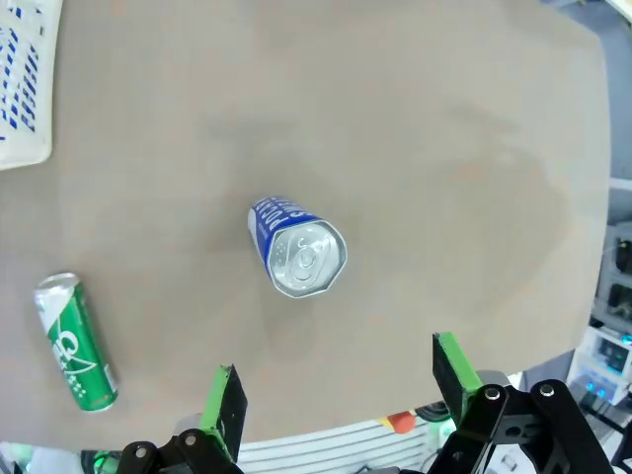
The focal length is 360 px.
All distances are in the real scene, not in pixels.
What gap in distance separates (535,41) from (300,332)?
533 millimetres

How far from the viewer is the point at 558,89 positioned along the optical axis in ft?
1.43

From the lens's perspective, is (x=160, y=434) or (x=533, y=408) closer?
(x=533, y=408)

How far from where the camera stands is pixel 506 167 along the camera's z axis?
426 mm

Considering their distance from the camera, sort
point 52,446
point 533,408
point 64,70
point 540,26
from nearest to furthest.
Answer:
point 533,408 < point 64,70 < point 52,446 < point 540,26

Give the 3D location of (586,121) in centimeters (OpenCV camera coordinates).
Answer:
(49.5, -22.1, 47.9)

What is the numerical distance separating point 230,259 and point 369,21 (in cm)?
28.3

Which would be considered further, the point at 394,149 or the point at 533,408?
the point at 394,149

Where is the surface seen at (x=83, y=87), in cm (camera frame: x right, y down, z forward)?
(-19.8, -13.8, 24.8)

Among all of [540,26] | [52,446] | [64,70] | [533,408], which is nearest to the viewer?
[533,408]

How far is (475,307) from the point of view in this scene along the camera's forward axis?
0.47 m

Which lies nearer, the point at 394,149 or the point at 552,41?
the point at 394,149

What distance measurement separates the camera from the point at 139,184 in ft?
0.94

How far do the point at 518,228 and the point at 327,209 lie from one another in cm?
30.8

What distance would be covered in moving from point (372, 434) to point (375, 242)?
403 mm

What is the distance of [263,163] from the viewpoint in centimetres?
32.2

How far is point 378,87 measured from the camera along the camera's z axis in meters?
0.34

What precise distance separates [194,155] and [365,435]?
0.55m

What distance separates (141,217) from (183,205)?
0.130 feet

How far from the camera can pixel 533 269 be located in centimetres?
49.8

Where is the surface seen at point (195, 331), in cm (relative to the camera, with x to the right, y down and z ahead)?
(-11.4, 8.6, 33.8)

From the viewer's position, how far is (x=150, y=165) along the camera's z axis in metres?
0.29

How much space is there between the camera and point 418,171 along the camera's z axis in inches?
14.98
